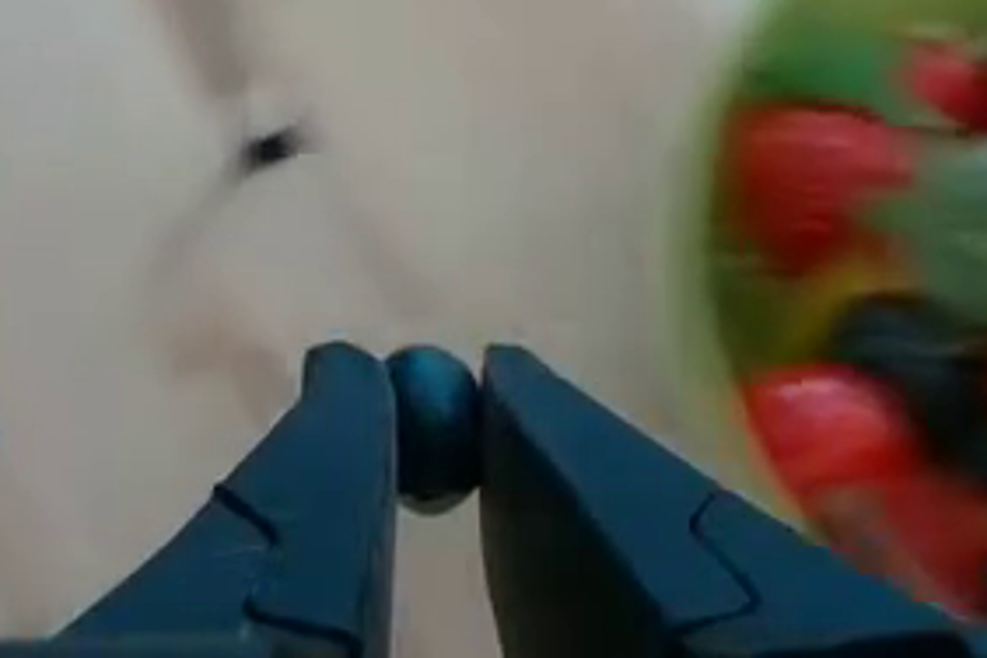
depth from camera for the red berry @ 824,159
Around 20.1 centimetres.
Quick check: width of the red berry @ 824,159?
Around 3.1 centimetres.
